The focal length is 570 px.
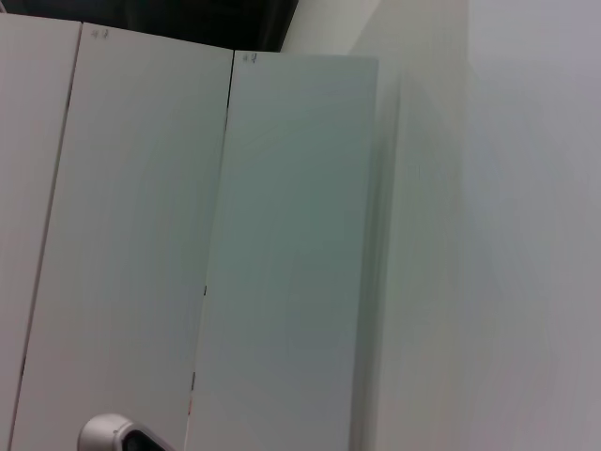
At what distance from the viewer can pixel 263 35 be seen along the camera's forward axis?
13.710ft

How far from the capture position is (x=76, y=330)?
4.304ft

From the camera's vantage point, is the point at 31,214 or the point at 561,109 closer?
the point at 561,109

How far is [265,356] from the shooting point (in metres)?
1.310

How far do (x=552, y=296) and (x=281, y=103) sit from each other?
2.990 ft

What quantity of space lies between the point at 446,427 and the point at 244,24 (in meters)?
3.997

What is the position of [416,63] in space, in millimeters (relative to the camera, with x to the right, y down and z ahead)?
(236, -354, 1230)

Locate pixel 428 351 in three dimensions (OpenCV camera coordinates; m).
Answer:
(0.210, 0.214, 0.984)

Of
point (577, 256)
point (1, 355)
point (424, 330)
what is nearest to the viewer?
point (577, 256)

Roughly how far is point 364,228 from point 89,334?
2.236ft

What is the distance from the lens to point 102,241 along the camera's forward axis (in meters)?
1.348

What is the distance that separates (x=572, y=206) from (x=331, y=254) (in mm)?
741

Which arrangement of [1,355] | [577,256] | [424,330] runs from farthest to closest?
[1,355] → [424,330] → [577,256]

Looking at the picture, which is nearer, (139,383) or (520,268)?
(520,268)

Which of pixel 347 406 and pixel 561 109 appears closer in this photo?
pixel 561 109

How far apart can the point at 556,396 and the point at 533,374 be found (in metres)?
0.048

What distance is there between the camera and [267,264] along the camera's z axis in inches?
52.95

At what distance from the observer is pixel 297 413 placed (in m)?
1.287

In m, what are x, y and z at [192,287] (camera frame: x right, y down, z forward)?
(-0.269, 0.142, 1.342)

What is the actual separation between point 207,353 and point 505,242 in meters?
0.782

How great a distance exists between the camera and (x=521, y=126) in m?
0.774

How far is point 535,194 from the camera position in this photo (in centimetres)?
72.2

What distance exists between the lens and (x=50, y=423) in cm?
126.9
